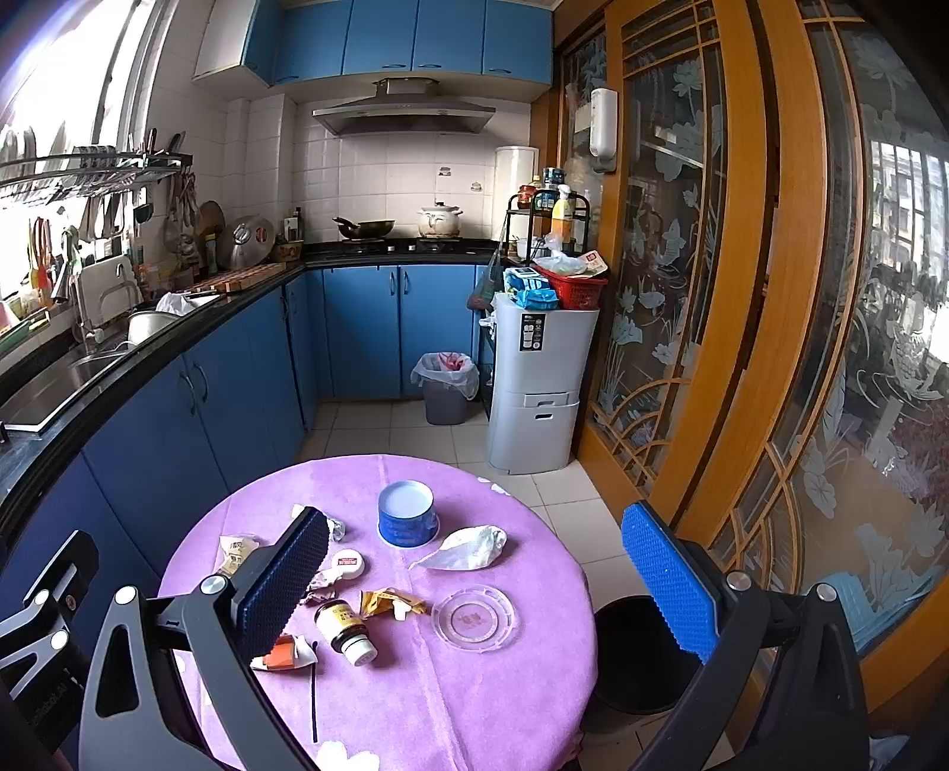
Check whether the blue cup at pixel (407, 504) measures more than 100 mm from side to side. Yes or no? no
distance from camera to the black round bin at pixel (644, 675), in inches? About 20.0 in from the camera.
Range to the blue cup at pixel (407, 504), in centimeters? That's 43.2 cm.
